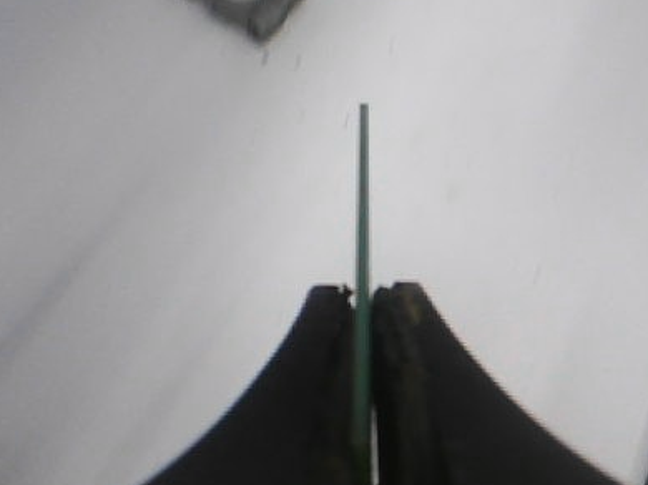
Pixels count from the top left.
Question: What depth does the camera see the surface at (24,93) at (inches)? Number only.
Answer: 13.9

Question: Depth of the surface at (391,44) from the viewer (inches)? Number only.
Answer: 15.6

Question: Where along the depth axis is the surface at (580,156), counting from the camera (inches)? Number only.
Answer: 14.8

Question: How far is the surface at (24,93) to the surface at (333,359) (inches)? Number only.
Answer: 11.9

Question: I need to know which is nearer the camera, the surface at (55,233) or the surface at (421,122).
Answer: surface at (55,233)

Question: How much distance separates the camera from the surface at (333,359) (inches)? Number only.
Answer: 3.6

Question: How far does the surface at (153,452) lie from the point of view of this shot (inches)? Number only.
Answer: 11.6

